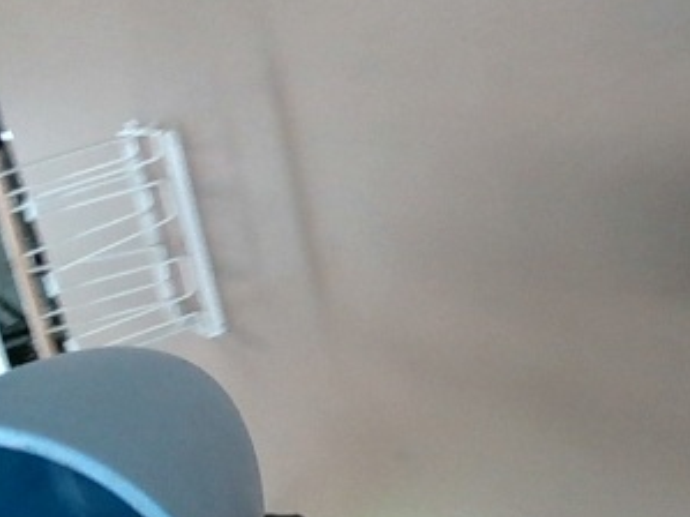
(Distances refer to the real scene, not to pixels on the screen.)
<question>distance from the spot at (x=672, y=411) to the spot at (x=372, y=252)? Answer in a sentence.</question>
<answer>The straight-line distance between the spot at (x=672, y=411) and the spot at (x=372, y=252) is 264 mm.</answer>
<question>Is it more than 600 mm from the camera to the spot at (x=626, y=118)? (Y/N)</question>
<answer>N.</answer>
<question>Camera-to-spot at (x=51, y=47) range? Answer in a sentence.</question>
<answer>Seen from the camera, the spot at (x=51, y=47) lies at a depth of 1202 mm.</answer>
